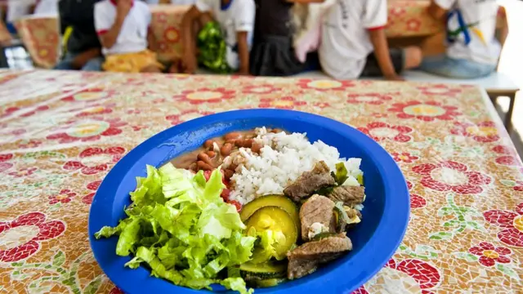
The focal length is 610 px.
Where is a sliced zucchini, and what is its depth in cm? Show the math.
Pixel: (270, 202)
Opposite edges: (243, 207), (297, 207)
Apparent size = 297 - 243 = 54 px
Actual size ~ 3.9 cm
Distance from the camera = focal length * actual size / apparent size = 610 * 3.9 / 54 = 44.1 cm
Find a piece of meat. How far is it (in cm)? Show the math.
Pixel: (316, 255)
Opposite edges: (287, 269), (349, 238)
Apparent size = sqrt((349 - 287)**2 + (269 - 238)**2) = 69 px
Actual size ~ 4.7 cm
Distance from the camera = focal length * actual size / apparent size = 610 * 4.7 / 69 = 41.6 cm
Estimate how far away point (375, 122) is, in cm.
64.0
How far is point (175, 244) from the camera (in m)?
0.409
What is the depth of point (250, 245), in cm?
40.7
